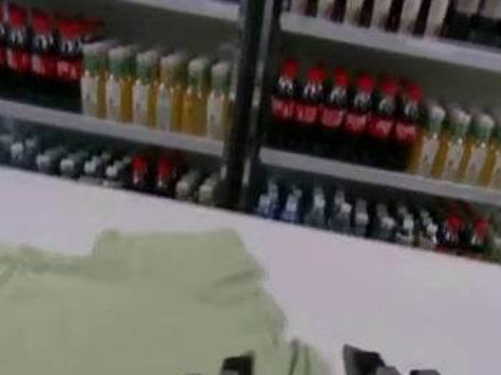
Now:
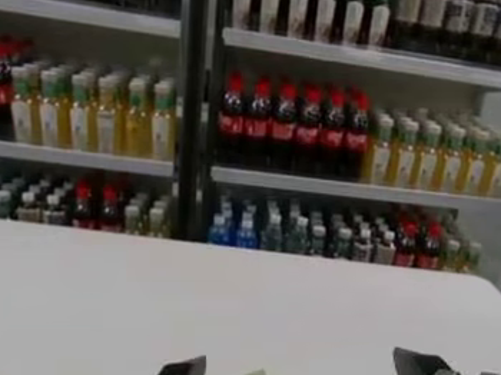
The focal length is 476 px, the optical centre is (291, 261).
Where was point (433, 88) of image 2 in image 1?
[492, 82]
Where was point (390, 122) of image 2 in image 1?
[441, 114]
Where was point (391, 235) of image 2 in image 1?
[434, 228]
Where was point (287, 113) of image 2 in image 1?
[337, 100]
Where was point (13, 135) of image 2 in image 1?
[81, 109]
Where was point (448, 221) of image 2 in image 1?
[497, 219]
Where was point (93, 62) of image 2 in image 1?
[157, 43]
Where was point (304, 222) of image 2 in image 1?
[347, 209]
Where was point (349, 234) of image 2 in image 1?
[392, 224]
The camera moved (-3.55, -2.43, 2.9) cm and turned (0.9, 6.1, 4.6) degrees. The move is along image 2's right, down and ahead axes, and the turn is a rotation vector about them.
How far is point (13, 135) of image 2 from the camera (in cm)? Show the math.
Match in image 1: (81, 109)
Lens distortion: small
Without the rotation = (81, 109) rotated by (-0.9, -6.1, -4.6) degrees = (6, 129)
Shift in x = 6 - 13 = -7 px, too small to triangulate
Depth ~ 128.2 cm
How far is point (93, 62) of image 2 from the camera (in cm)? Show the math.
Match in image 1: (157, 43)
Lens distortion: small
Without the rotation = (157, 43) rotated by (-0.9, -6.1, -4.6) degrees = (84, 58)
Shift in x = 84 - 93 = -9 px, too small to triangulate
Depth ~ 145.3 cm
